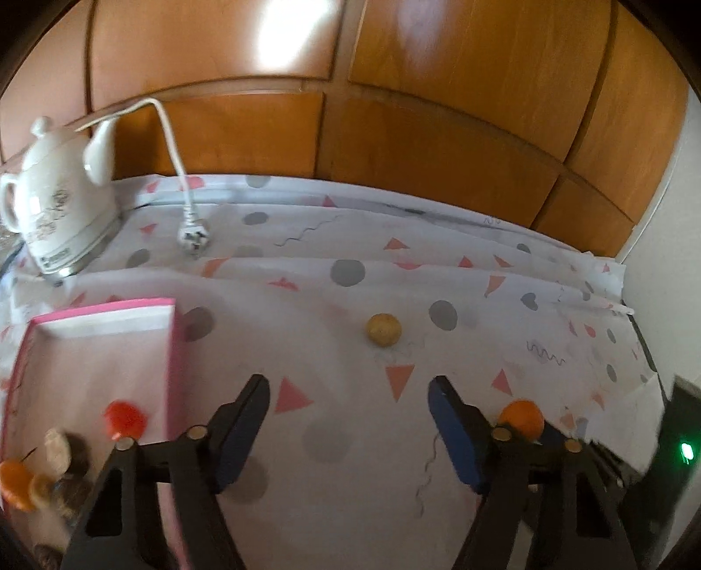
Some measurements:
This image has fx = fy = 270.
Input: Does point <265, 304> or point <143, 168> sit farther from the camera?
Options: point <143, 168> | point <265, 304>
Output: point <143, 168>
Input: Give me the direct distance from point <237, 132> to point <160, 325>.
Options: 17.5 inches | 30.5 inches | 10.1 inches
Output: 10.1 inches
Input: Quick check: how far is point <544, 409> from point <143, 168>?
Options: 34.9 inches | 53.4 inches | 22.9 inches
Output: 22.9 inches
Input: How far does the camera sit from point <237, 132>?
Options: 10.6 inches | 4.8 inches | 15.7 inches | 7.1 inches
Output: 10.6 inches
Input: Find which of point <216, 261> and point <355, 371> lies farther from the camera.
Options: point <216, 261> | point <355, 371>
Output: point <216, 261>
